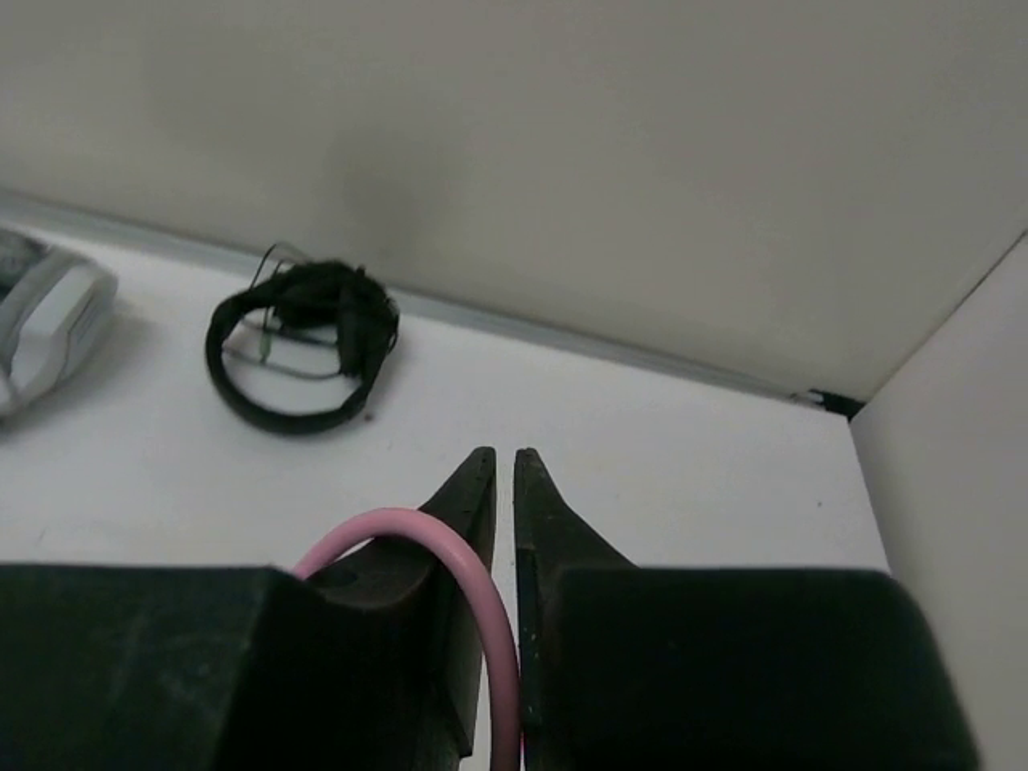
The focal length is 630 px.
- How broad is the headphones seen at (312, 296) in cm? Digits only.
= 17.4
